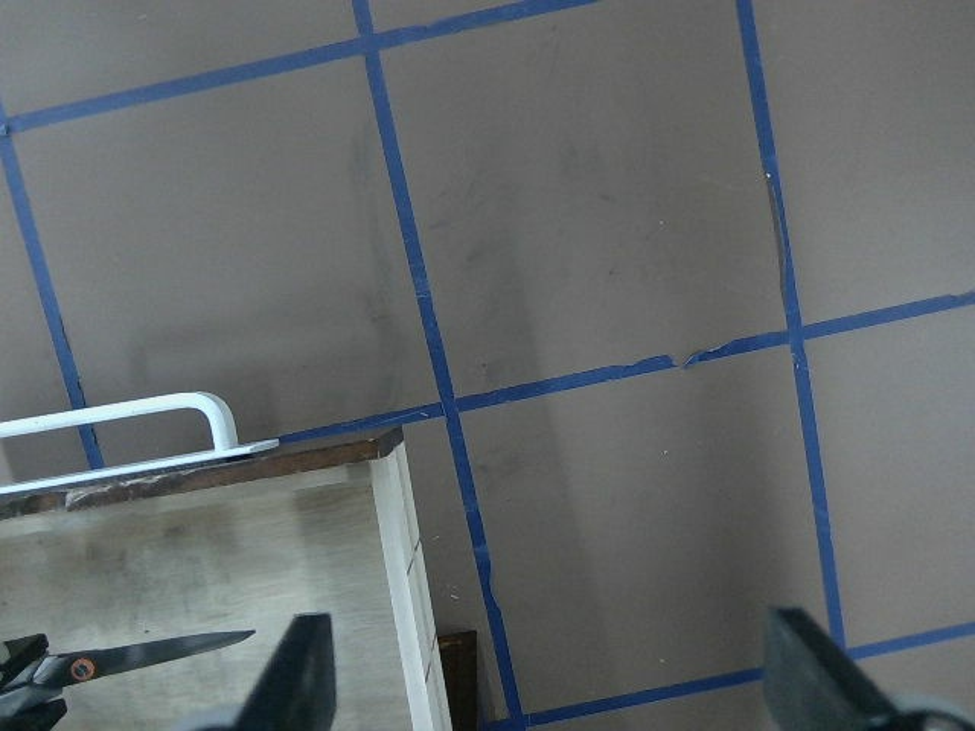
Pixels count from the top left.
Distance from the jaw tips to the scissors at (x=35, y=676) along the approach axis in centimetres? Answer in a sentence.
The scissors at (x=35, y=676) is 15.9 centimeters ahead.
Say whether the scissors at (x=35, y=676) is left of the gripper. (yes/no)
yes
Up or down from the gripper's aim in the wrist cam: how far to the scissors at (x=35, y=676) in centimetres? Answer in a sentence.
Jog 10.2 centimeters down.
